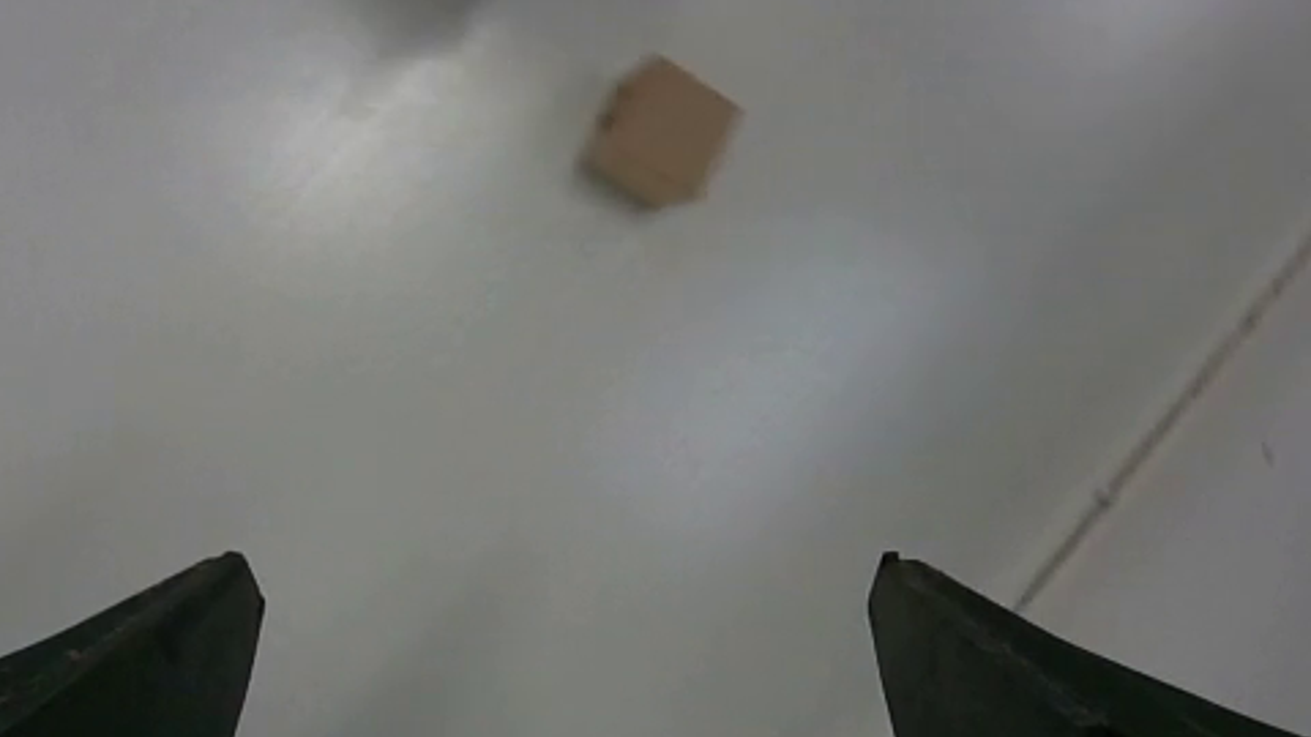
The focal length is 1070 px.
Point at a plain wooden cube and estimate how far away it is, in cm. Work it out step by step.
Location: (659, 140)
Endpoints: (630, 194), (694, 77)
Span in the image = √((694 − 630)² + (194 − 77)²) = 133 px
Actual span ≈ 3.8 cm
Depth = focal length × actual span / span in the image = 1070 × 3.8 / 133 = 30.6 cm
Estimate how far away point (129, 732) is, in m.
0.11
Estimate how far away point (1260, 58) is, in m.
0.40
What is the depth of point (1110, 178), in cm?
38.2
